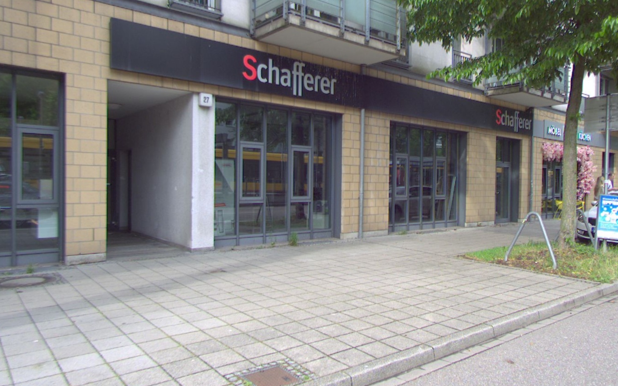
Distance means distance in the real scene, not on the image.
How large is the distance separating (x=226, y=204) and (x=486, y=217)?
345 inches

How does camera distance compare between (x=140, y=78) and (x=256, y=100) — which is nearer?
(x=140, y=78)

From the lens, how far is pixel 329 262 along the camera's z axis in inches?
318

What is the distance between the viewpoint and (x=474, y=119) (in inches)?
553

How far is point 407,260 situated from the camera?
332 inches

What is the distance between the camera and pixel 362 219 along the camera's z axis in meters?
11.3

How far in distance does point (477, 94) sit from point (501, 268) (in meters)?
8.21

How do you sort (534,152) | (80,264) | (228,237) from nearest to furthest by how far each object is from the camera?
(80,264) → (228,237) → (534,152)

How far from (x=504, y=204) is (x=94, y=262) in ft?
49.4

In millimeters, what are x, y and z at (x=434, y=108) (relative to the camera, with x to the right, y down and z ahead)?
(3574, -2297, 12767)

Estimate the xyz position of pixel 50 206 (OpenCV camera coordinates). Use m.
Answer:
(-4.20, 0.21, 7.76)

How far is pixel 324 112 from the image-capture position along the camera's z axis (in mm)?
11131

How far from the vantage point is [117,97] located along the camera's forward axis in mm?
9714

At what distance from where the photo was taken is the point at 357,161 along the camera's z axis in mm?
11322

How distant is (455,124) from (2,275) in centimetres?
1163

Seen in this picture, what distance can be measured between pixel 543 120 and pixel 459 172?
5374 mm

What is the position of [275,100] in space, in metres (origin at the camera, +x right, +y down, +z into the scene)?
(-0.69, -1.91, 9.85)

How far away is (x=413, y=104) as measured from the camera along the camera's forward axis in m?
12.3

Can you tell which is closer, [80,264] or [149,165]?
[80,264]

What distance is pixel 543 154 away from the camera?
56.3ft

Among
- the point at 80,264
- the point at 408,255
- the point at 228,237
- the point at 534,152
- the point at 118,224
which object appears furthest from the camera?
the point at 534,152

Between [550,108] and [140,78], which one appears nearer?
[140,78]

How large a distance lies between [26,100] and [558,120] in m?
17.7
